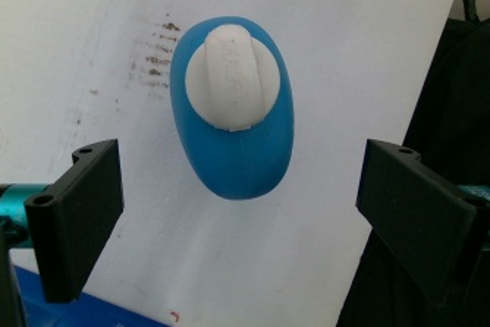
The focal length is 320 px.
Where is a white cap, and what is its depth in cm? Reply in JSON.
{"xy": [232, 71], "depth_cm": 10.0}
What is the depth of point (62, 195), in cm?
7.0
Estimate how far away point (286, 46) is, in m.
0.293
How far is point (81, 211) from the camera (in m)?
0.078
